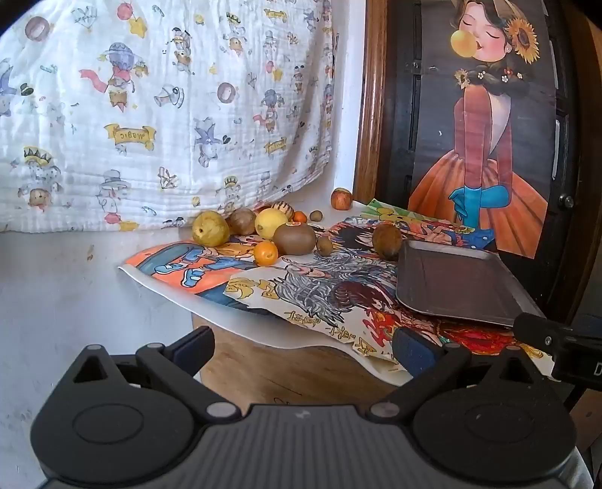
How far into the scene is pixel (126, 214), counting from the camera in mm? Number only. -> 292
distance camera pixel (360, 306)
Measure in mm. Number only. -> 258
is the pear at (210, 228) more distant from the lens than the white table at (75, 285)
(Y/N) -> Y.
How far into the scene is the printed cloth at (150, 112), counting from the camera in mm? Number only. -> 266
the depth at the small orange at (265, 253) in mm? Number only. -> 351
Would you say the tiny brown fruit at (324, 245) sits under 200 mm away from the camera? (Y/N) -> N.
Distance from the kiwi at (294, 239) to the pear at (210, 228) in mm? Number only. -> 119
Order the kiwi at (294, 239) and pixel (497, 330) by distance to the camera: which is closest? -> pixel (497, 330)
